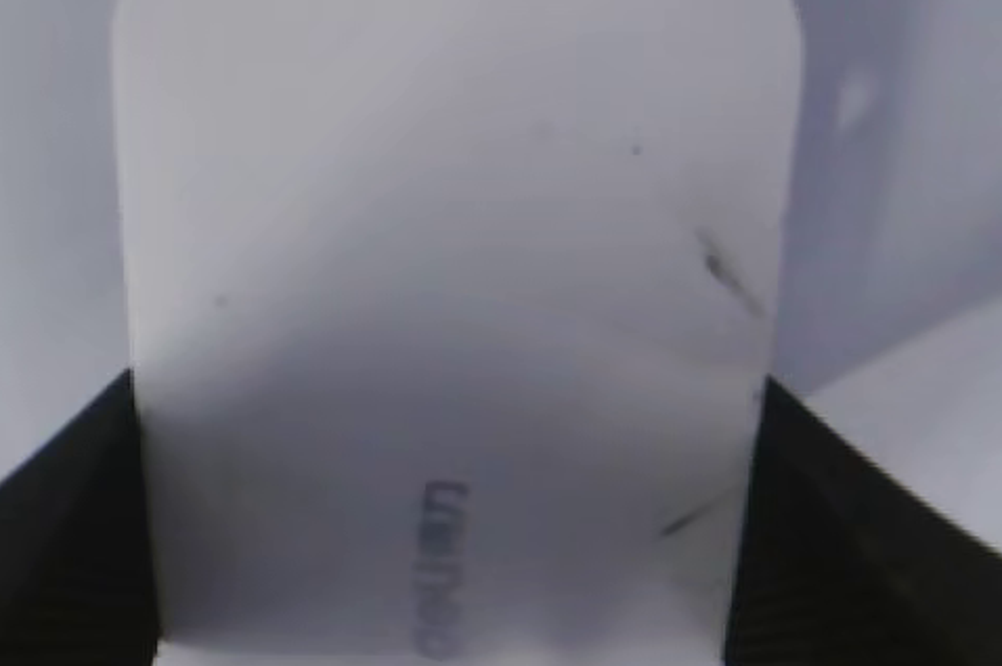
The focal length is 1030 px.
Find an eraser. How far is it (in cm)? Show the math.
Position in the image: (445, 212)
Endpoints: (128, 320), (774, 320)
Size in pixels = 774 - 128 = 646 px
Real size ≈ 6.1 cm
Depth = focal length · real size / size in pixels = 1030 · 6.1 / 646 = 9.7 cm
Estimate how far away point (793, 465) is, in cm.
9.2
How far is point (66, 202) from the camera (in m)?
0.131
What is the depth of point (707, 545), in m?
0.103
